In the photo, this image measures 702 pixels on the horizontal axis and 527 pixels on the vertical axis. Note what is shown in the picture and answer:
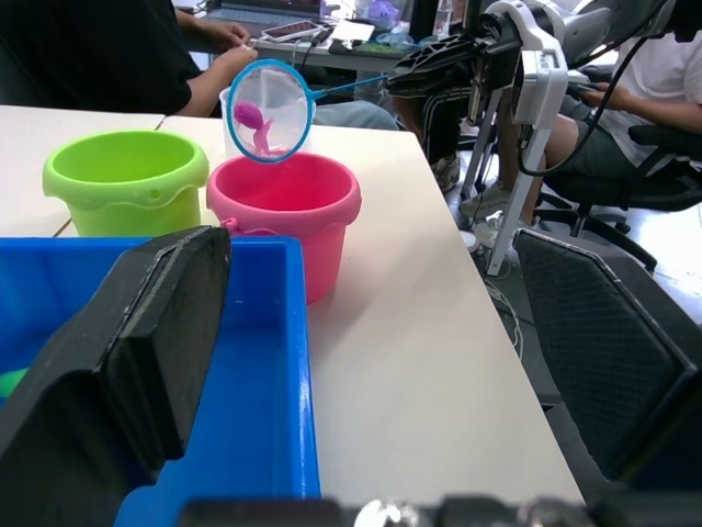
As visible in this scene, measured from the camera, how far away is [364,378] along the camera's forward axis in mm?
269

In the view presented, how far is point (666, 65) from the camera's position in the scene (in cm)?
115.7

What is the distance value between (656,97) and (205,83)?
124.1cm

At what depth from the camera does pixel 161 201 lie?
29.2 cm

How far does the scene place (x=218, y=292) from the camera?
0.09 m

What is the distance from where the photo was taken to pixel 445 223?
0.42 meters

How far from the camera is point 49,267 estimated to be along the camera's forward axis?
0.821 feet

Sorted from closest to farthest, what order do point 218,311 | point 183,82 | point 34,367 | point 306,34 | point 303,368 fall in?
point 34,367 < point 218,311 < point 303,368 < point 183,82 < point 306,34

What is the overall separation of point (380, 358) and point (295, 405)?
12.1 centimetres

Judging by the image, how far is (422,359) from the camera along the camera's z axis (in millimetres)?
287

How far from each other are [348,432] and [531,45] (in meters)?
0.28

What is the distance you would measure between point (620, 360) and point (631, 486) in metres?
0.02

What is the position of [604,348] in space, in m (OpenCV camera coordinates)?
(0.041, 0.014, 0.067)

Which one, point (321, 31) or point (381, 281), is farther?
point (321, 31)

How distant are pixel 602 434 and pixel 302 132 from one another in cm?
29.0

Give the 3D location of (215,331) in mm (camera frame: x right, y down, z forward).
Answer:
(-27, 14, 87)

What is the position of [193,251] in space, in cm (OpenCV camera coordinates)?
(-2.6, -0.2, 7.3)

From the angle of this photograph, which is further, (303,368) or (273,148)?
(273,148)

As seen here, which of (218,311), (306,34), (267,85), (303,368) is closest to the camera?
(218,311)

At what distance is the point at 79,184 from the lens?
0.28 m

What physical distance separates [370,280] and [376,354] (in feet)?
0.26

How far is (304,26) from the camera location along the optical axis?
4.316ft

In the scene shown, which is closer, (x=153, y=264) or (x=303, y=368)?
(x=153, y=264)
